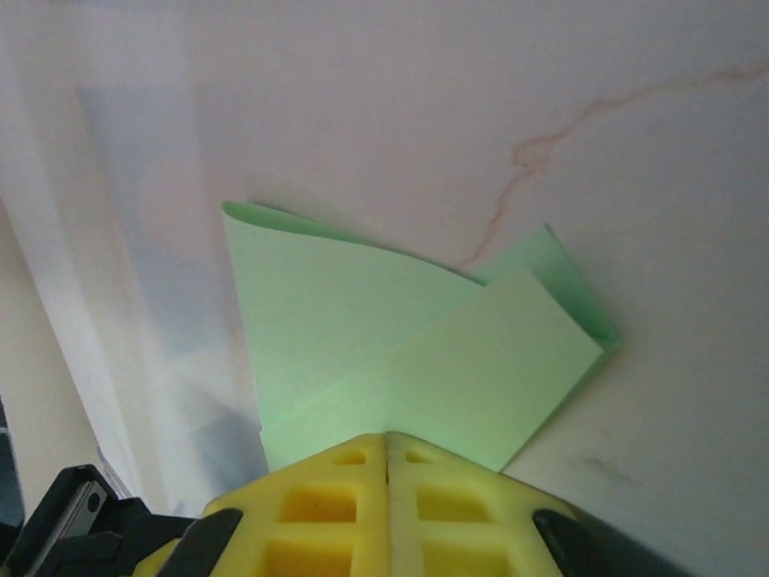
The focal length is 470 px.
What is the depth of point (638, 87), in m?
0.044
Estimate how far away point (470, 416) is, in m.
0.075
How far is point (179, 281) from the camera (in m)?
0.161
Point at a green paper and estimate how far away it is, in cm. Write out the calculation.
Location: (474, 384)
Edges: (396, 345), (467, 457)
Apparent size = √((467 - 396)² + (457 - 345)²) = 133 px
Real size ≈ 2.2 cm
Distance from the camera = focal length · real size / apparent size = 470 · 2.2 / 133 = 7.8 cm
